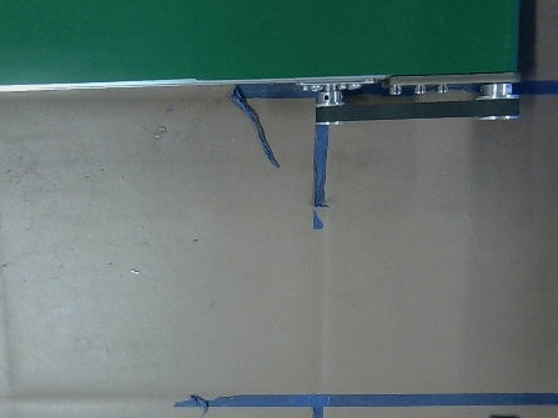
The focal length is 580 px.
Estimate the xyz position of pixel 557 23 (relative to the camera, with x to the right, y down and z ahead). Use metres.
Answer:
(0.198, -0.132, 0.420)

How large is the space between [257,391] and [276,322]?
2.32 inches

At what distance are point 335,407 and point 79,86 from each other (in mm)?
306

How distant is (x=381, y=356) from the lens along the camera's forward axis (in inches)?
17.92

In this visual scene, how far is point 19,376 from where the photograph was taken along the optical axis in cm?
45.2

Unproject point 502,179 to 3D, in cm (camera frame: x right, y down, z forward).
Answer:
(16.6, -2.2, 43.6)

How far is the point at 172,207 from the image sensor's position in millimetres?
435

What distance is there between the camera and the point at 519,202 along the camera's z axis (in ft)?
1.441

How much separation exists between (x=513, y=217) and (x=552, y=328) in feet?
0.311

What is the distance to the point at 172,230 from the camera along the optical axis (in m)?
0.437

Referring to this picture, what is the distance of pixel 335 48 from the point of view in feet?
1.154

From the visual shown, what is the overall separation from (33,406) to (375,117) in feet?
1.136

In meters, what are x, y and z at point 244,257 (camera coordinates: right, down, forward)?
(-0.027, 0.037, 0.442)

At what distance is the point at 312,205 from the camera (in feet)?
1.433

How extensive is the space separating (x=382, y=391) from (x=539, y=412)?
12.7 centimetres

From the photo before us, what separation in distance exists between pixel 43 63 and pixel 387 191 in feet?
0.825

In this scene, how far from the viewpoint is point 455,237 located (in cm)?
44.2

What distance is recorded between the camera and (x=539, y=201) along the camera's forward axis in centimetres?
43.9
